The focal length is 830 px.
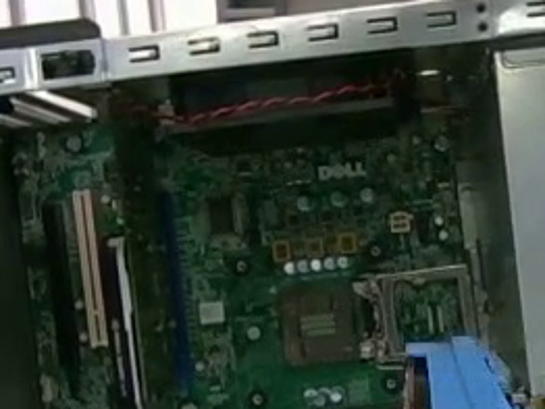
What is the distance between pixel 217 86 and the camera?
326 millimetres

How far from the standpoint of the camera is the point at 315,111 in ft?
1.060

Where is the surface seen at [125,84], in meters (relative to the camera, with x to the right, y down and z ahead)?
(-0.055, -0.046, 0.333)

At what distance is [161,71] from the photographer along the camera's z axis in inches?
12.49

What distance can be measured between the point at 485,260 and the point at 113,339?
0.188m

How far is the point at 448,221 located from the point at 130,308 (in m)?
0.174

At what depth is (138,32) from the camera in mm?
503

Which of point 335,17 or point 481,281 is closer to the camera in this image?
point 335,17

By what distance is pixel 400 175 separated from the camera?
1.496ft

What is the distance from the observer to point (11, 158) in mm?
490

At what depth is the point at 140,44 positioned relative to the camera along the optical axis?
319 mm

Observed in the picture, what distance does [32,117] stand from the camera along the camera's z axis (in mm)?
457

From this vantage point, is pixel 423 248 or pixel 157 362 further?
pixel 423 248

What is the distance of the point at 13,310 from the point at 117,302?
85 millimetres

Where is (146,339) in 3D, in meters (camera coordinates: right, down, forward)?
(-0.059, 0.065, 0.411)

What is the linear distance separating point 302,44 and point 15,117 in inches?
7.74

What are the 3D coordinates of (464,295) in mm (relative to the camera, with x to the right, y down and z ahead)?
(103, 49, 430)

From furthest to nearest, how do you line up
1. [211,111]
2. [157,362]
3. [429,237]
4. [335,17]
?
[429,237], [157,362], [211,111], [335,17]

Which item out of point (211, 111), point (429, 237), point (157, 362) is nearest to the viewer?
point (211, 111)

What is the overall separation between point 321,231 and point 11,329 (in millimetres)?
169

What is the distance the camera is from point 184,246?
1.556 feet

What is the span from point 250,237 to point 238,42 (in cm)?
17.4

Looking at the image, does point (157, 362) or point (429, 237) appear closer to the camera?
point (157, 362)
